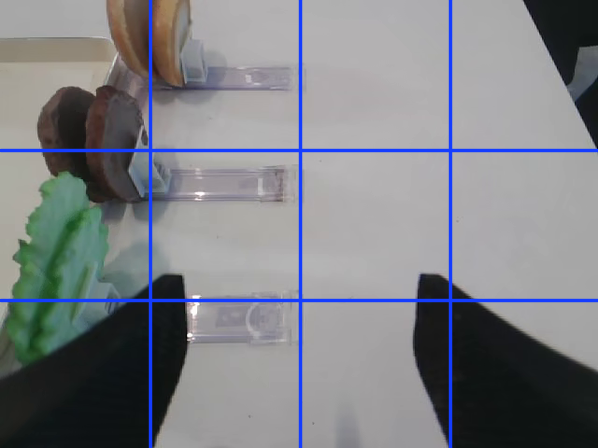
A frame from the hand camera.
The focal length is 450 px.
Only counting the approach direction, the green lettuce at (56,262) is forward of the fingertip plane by 5 inches.
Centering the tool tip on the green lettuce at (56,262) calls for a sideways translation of 5 inches to the left.
